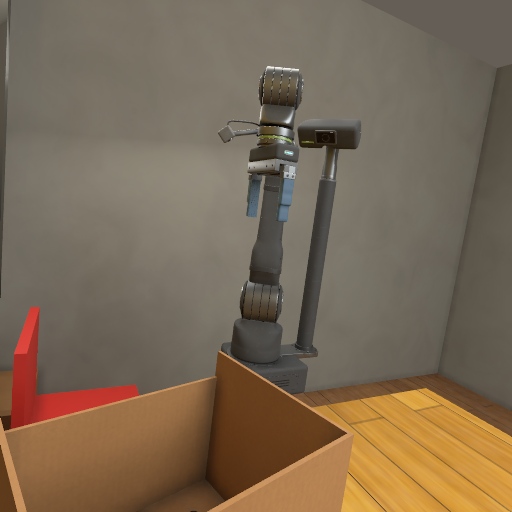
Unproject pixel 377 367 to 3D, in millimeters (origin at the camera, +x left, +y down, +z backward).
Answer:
(-1002, 920, -2987)

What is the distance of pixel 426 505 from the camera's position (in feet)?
2.397

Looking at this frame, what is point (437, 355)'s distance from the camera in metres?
3.320

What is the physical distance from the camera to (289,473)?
1.291 feet

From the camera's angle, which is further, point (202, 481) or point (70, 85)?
point (70, 85)

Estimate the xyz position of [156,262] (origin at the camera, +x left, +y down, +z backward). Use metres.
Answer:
(0.558, 0.036, -2.031)

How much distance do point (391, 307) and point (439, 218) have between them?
0.852m

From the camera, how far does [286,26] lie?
2140 mm

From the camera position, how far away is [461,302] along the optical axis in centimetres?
319.2

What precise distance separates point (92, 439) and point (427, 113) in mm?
3028

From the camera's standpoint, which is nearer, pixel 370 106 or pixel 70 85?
pixel 70 85

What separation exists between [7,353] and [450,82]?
3446 mm

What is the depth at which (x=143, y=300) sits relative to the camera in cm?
203.4

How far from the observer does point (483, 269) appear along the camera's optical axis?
3.038 metres

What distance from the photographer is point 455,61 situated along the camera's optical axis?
280.0cm

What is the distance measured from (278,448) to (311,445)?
0.073m

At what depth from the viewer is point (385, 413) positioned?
1069 millimetres

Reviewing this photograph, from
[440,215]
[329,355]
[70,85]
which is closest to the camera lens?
[70,85]

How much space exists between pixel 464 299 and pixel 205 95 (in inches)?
107.10

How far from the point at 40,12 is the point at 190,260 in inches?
53.16

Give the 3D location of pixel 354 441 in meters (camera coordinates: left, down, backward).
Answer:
(-0.249, 0.468, -0.914)

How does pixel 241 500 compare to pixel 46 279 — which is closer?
pixel 241 500

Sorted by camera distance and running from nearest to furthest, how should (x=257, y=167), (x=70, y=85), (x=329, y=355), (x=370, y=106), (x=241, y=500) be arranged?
(x=241, y=500) → (x=257, y=167) → (x=70, y=85) → (x=370, y=106) → (x=329, y=355)
